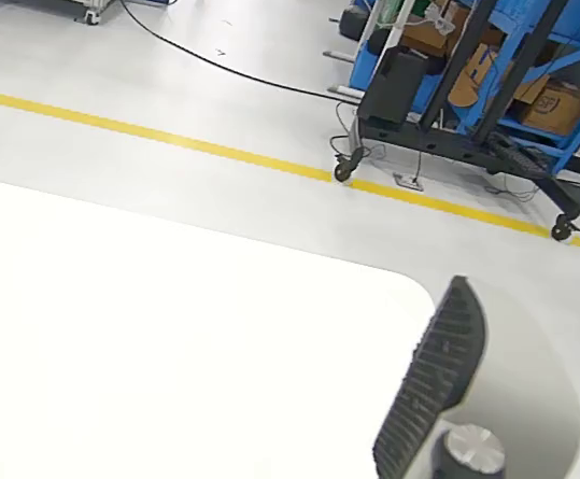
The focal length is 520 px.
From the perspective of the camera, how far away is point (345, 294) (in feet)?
1.618

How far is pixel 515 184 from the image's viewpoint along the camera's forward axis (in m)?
2.794

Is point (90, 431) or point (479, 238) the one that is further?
point (479, 238)

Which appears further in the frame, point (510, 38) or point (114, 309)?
point (510, 38)

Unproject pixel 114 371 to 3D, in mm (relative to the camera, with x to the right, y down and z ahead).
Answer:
(-115, 90, 336)

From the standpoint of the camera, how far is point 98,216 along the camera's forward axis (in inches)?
18.08

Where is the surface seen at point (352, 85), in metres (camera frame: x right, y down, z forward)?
(0.358, -0.901, 3.281)

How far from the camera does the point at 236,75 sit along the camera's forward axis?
2.895m

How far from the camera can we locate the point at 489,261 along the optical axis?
84.48 inches

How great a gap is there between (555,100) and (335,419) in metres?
2.963

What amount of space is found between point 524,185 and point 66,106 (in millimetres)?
2178

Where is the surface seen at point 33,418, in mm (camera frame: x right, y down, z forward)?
(-153, 110, 287)

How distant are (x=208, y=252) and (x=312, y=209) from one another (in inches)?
62.70

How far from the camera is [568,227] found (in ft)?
7.919

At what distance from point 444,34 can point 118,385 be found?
3.011 meters

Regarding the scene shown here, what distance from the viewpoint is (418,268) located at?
6.401 feet

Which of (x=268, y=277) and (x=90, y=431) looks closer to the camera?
(x=90, y=431)

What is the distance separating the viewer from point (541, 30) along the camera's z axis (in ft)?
7.764

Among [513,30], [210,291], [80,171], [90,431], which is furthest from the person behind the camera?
[513,30]

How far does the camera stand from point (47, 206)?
1.463 feet

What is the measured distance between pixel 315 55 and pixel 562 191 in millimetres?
1765

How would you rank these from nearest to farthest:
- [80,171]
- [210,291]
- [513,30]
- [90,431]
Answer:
[90,431]
[210,291]
[80,171]
[513,30]

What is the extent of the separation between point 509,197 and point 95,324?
2.556 meters
